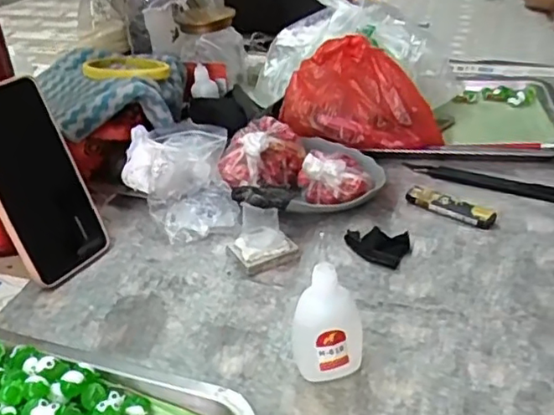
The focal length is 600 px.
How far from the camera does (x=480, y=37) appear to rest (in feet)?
3.284

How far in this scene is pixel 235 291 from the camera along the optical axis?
471 millimetres

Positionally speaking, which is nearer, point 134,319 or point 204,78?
point 134,319

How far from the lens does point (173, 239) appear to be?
53.2 cm

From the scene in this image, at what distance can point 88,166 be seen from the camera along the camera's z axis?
23.28 inches

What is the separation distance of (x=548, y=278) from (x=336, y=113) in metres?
0.253

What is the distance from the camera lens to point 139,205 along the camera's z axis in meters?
0.580

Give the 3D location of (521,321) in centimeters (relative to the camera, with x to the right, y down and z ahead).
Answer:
(16.8, 7.9, 42.4)

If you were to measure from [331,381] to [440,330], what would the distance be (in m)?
0.091

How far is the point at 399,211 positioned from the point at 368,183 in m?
0.037

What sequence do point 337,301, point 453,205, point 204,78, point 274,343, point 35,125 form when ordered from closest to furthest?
point 337,301, point 274,343, point 35,125, point 453,205, point 204,78

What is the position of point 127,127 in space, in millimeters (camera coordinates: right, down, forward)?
(-149, -80, 596)

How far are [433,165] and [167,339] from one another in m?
0.330

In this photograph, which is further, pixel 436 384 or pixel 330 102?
pixel 330 102

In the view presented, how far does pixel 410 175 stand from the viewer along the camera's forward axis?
60.5 centimetres

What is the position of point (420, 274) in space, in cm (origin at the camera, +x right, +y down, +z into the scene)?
(11.2, 5.3, 48.1)

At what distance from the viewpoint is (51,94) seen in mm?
635

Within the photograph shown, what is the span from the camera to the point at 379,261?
0.492 metres

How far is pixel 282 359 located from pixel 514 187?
0.298 metres

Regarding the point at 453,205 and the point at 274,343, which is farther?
the point at 453,205

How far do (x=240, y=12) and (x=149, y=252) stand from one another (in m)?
0.696

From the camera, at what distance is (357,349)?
0.390m

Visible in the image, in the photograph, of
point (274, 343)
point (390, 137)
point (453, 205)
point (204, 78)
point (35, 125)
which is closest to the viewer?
point (274, 343)
